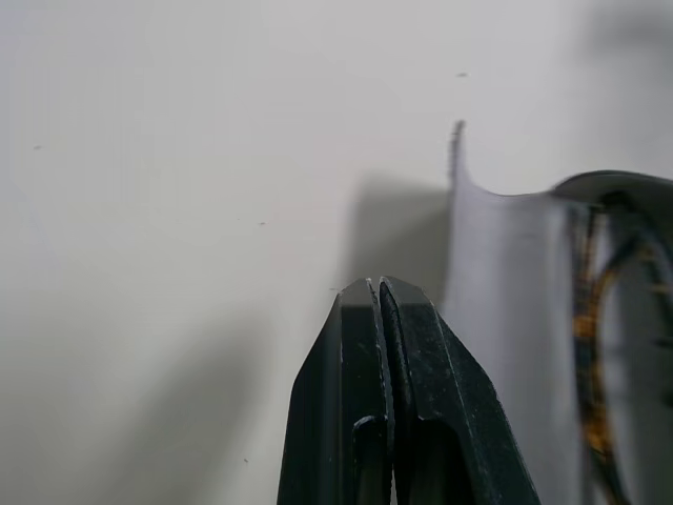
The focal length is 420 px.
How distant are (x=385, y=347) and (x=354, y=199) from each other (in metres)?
0.11

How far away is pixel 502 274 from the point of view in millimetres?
156

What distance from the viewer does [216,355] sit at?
144 mm

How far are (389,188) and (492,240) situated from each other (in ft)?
0.15

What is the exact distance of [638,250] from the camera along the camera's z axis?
14.9 centimetres

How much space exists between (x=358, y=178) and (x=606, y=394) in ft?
0.39

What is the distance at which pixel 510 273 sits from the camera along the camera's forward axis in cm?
15.5

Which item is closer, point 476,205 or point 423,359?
point 423,359

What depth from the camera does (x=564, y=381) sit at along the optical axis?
0.14 m

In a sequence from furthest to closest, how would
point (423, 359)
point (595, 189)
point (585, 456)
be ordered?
point (595, 189) > point (585, 456) > point (423, 359)

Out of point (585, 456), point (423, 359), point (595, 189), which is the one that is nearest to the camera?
point (423, 359)

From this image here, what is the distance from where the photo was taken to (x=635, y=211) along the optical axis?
150 mm

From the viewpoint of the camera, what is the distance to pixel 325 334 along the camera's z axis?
0.238ft

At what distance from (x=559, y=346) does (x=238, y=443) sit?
11.3cm

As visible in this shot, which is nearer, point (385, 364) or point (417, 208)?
point (385, 364)

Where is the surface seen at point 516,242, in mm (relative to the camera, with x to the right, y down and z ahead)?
(70, -6, 161)

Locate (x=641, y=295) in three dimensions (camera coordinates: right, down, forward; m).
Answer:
(0.107, 0.013, 0.144)

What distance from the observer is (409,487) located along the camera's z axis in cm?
6.4

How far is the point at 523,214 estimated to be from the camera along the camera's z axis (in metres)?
0.17

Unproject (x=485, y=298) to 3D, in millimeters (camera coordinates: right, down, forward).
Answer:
(54, 15, 152)

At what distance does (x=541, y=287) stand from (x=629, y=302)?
2.9 centimetres
